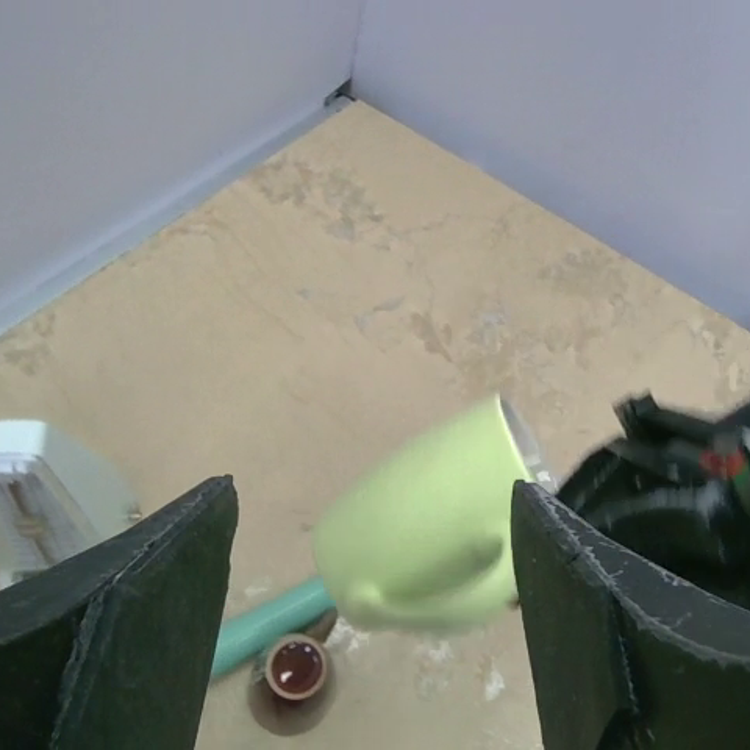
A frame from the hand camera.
What lateral offset separates the yellow mug from the gripper's fingertips? Reply in plain English.
The arm's lateral step to align the jaws with the yellow mug is 1.0 cm to the right.

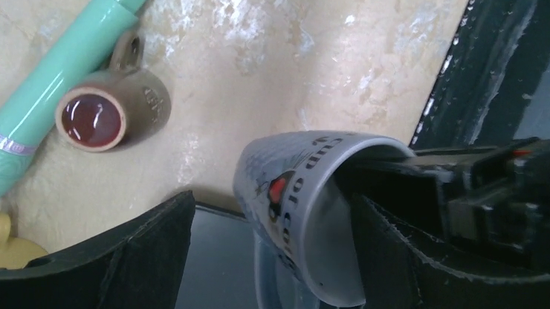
What lateral offset separates the brown mug located at (112, 111) from the gripper's fingertips? Reply in plain English.
The arm's lateral step to align the jaws with the brown mug located at (112, 111) is 10.3 cm to the left.

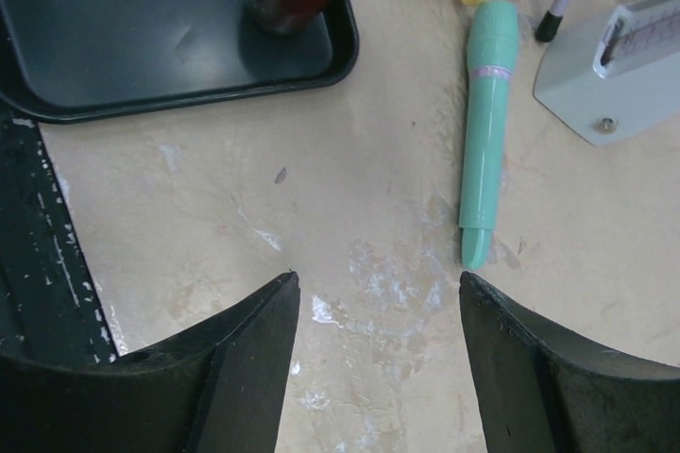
What lateral offset separates the black tray located at (81, 60) from the gripper's fingertips? Reply in plain English.
The arm's lateral step to align the jaws with the black tray located at (81, 60) is 19.9 cm to the left.

